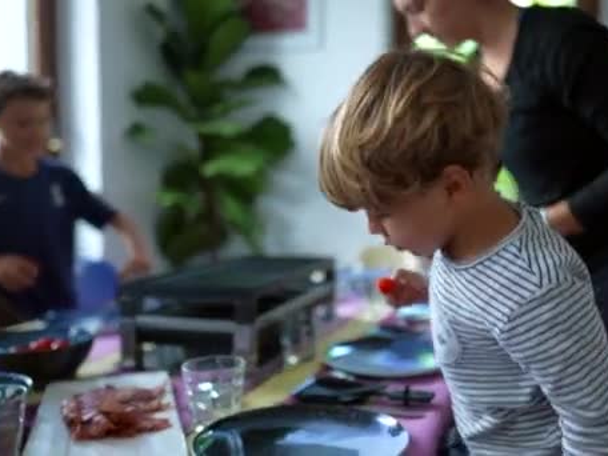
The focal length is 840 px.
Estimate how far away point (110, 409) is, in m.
1.20
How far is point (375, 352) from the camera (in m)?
1.55
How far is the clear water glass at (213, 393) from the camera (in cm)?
127.8
